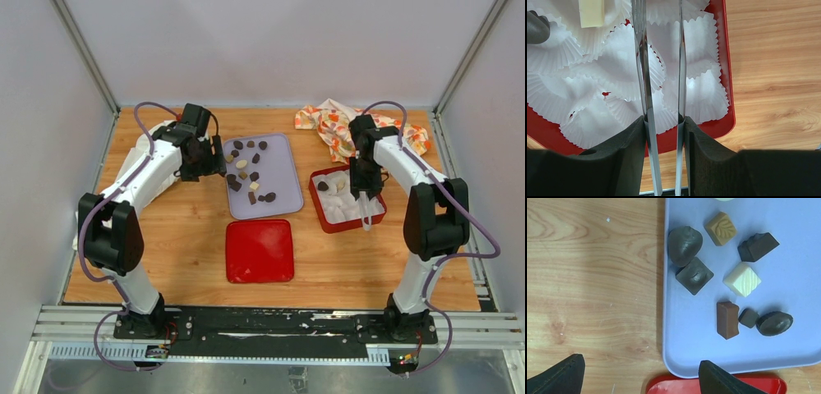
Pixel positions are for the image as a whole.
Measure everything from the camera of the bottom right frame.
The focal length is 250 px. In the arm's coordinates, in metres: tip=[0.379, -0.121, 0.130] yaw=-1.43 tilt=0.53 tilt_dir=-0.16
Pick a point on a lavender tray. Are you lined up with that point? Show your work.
Lavender tray: at (810, 305)
Spot straight below the gripper: (623, 308)
Error right in the image: about 0.215 m
Error up in the image: about -0.002 m
Image right, in the arm's axes = (cos(yaw), sin(yaw)) = (cos(-1.43), sin(-1.43)) = (0.140, -0.990)
Image up, in the arm's axes = (-sin(yaw), cos(yaw)) = (0.990, 0.140)
Move = error right * image right + error up * image up = 0.215 * (0.140, -0.990) + (-0.002) * (0.990, 0.140) = (0.028, -0.213) m
Target = tip + move = (0.379, -0.121) + (0.028, -0.213) = (0.407, -0.334) m
Distance to move = sqrt(0.028^2 + (-0.213)^2) = 0.215 m
Lined up (within 0.02 m)? 0.215 >= 0.02, so no
